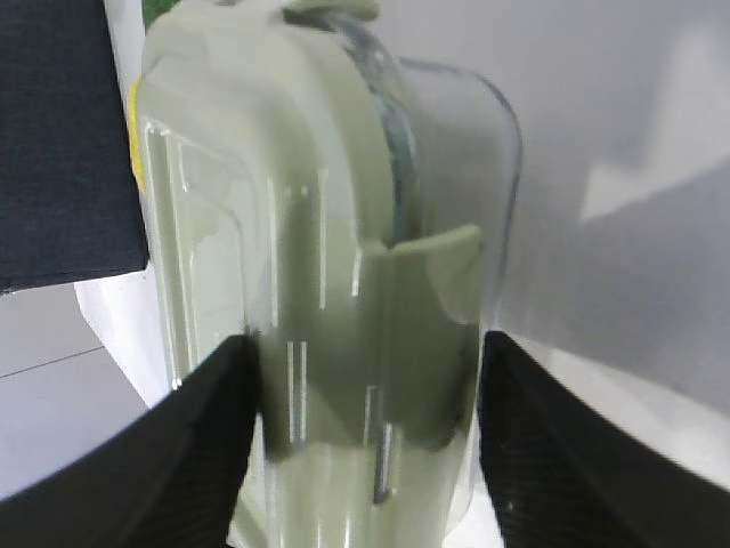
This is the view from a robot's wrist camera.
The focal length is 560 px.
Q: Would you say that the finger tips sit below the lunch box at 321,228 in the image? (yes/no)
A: Yes.
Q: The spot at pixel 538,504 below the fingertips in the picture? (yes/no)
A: Yes.
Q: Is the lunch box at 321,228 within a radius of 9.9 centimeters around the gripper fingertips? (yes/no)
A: Yes.
